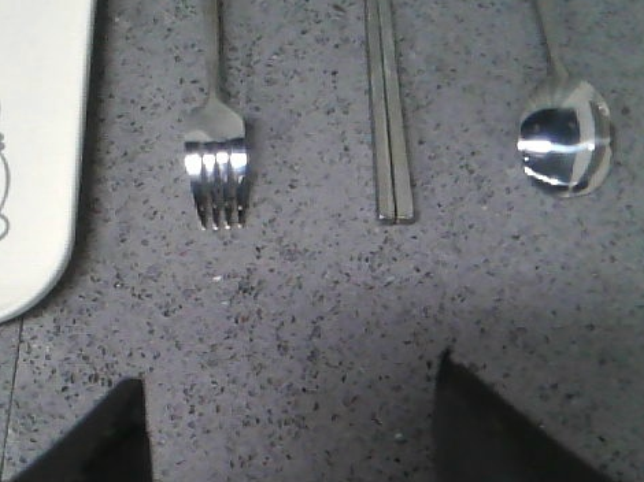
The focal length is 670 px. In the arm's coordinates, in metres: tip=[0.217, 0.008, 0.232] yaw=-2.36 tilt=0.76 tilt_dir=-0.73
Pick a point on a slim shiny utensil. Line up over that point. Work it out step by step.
Slim shiny utensil: pixel (565, 138)
Where the gripper would land: (318, 469)
Offset right in the image ≈ 0.100 m
Offset up in the image ≈ 0.118 m
Image right, in the arm's axes = (cos(yaw), sin(yaw)) = (cos(-2.36), sin(-2.36)) = (-0.710, -0.704)
Image up, in the arm's axes = (-sin(yaw), cos(yaw)) = (0.704, -0.710)
Move = offset right · image right + offset up · image up = 0.100 · (-0.710, -0.704) + 0.118 · (0.704, -0.710) = (0.012, -0.154) m
Target = tip + move = (0.217, 0.008) + (0.012, -0.154) = (0.229, -0.146) m
Distance to move = √(0.012² + (-0.154)²) = 0.154 m
Lined up before the move (within 0.02 m)? 0.154 ≥ 0.02, so no
